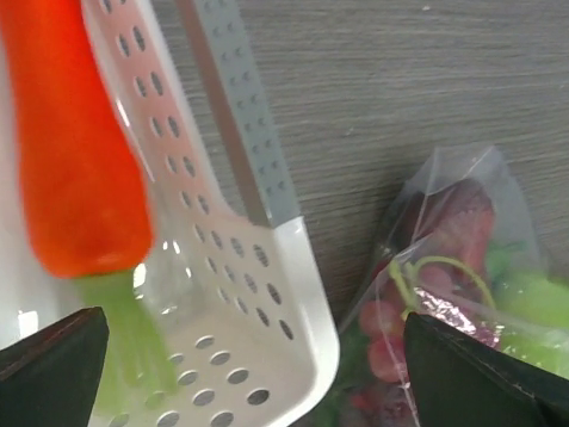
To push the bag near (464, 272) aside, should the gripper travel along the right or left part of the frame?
Right
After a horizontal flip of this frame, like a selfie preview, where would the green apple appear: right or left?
Left
